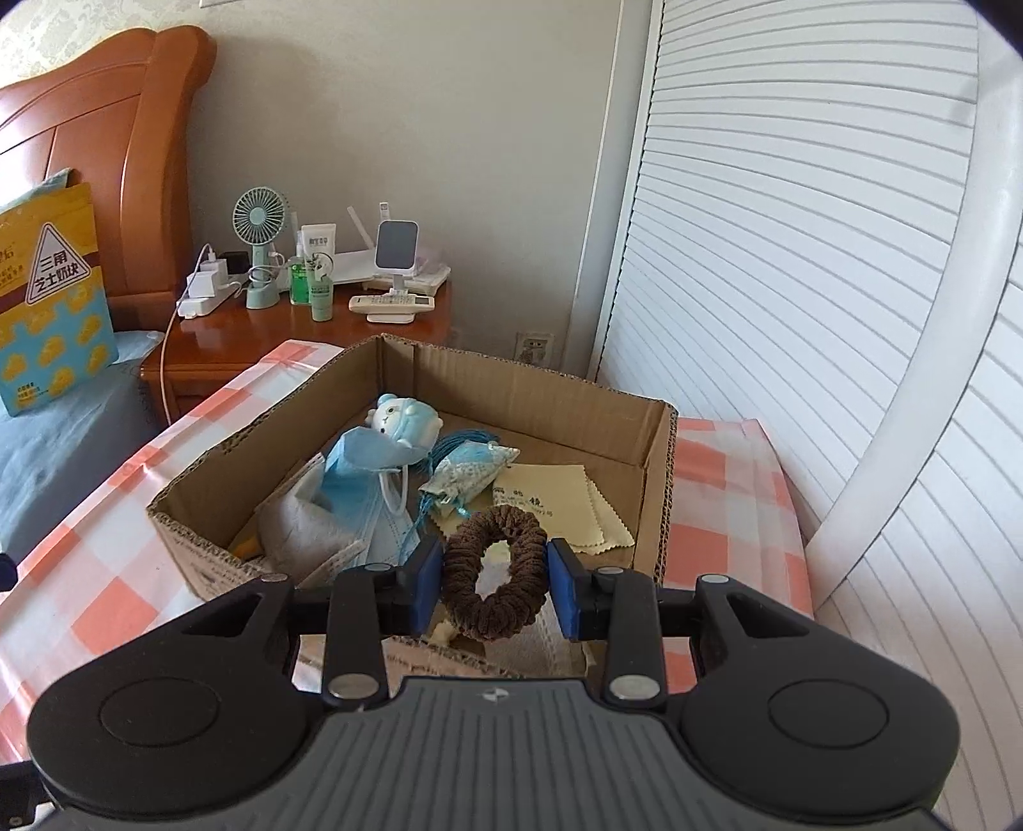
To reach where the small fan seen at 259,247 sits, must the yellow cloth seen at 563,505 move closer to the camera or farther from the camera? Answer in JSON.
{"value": "farther"}
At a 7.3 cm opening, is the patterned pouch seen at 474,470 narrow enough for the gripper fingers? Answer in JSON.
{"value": true}
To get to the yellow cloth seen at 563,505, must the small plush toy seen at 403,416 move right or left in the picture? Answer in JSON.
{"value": "right"}
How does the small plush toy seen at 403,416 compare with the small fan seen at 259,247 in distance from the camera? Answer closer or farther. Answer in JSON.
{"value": "closer"}
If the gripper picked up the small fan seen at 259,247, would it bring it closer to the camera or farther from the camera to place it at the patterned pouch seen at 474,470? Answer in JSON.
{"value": "closer"}
